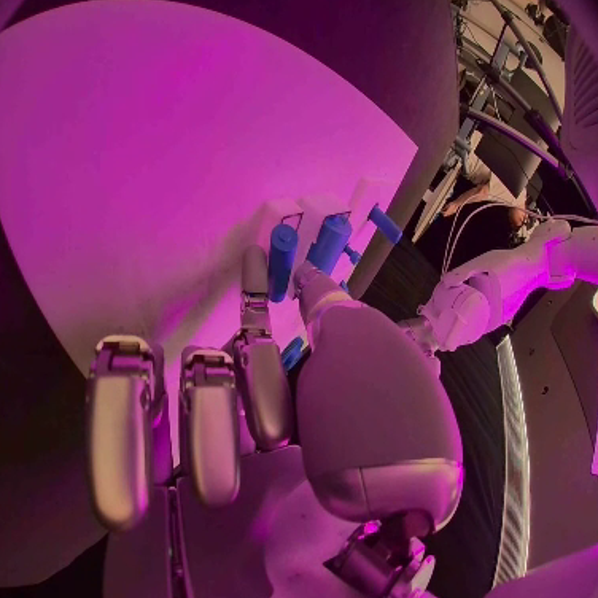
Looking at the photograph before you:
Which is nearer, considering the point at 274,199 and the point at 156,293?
the point at 156,293

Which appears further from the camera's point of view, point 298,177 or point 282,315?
point 282,315

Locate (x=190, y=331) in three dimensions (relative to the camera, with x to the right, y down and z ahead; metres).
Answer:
(-0.069, 0.016, 0.125)

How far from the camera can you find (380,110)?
0.148 m

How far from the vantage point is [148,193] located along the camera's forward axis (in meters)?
0.063

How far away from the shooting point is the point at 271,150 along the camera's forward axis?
0.098m

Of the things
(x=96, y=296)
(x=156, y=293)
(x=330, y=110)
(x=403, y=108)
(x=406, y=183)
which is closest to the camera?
(x=96, y=296)

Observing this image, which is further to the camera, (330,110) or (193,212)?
(330,110)

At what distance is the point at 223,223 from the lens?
10.1 cm

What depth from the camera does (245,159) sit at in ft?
0.294

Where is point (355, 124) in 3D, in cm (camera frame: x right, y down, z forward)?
(4.1, -10.1, 13.5)

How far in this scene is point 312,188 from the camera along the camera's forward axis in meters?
0.142

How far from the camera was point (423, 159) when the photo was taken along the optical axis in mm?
346

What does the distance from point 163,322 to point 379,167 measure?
0.741ft

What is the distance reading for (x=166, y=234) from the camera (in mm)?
78

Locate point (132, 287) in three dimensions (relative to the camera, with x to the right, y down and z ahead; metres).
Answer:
(-0.072, -0.006, 0.076)

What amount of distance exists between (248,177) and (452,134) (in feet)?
2.057

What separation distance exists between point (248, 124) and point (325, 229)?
0.075 meters

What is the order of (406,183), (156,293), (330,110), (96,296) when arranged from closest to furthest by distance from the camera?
(96,296) → (156,293) → (330,110) → (406,183)

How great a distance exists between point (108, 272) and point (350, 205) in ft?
0.641

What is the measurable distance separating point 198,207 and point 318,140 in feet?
0.261

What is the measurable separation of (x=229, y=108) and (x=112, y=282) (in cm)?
7.2

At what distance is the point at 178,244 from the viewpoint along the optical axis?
0.086 metres
